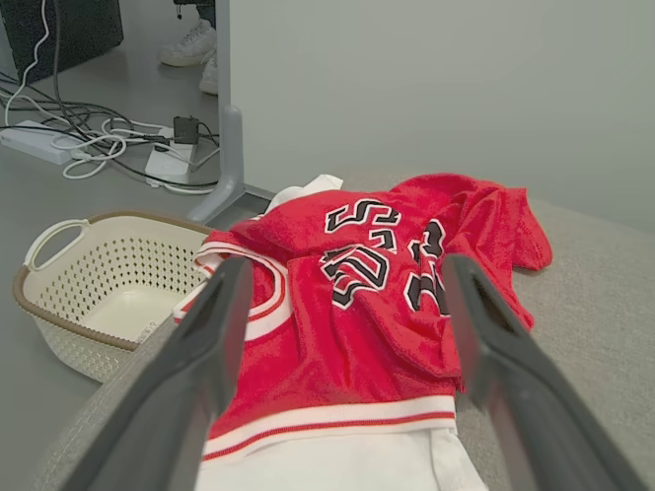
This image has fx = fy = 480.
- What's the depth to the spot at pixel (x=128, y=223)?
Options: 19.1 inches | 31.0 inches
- 31.0 inches
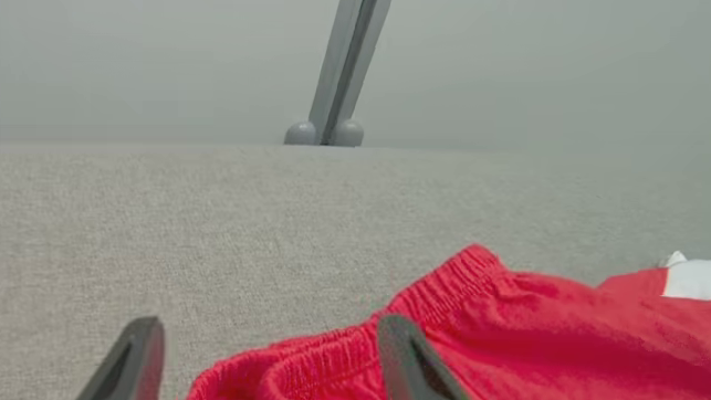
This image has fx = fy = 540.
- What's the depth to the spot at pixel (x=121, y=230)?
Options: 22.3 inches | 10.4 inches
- 10.4 inches
